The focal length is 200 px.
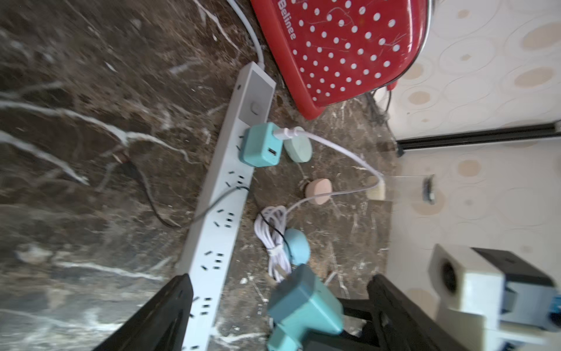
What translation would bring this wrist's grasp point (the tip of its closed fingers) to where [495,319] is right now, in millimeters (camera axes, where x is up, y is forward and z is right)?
(-28, 18, 126)

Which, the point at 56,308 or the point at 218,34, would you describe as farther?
the point at 218,34

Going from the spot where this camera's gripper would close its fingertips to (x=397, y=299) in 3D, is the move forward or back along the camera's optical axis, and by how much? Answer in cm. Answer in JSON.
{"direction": "back", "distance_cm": 2.0}

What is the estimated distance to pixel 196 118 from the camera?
22.9 cm

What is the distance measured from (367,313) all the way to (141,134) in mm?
254

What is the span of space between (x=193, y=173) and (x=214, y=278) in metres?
0.111

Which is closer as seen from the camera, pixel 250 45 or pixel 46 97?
pixel 46 97

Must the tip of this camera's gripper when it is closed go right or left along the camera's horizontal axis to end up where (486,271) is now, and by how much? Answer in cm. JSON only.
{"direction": "right", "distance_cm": 12.0}

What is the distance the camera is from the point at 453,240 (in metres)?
0.633

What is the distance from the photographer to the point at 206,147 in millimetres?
237

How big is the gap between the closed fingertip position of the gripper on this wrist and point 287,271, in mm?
237

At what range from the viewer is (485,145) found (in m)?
0.660

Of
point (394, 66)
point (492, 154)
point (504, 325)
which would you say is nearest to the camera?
point (504, 325)

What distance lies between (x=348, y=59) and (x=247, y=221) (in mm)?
242

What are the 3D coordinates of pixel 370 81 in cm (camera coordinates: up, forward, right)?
(11.4, 25.7, 12.1)

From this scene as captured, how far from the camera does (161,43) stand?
20.4 cm

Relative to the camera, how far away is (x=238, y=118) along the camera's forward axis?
232 mm

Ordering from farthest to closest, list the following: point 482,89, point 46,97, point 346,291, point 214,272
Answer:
1. point 482,89
2. point 346,291
3. point 214,272
4. point 46,97

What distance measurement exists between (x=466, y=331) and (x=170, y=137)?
0.284 m

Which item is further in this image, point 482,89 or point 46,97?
point 482,89

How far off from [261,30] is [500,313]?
0.366m

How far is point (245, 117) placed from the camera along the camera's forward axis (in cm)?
23.9

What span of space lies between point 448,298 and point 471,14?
0.547 meters

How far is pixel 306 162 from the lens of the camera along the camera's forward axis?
1.223 feet

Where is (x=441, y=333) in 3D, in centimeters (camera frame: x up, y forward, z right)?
(-4.6, 6.1, 5.1)

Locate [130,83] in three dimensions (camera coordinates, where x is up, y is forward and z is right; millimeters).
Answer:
(81, 185, -140)

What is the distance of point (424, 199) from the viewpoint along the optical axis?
1.533 ft
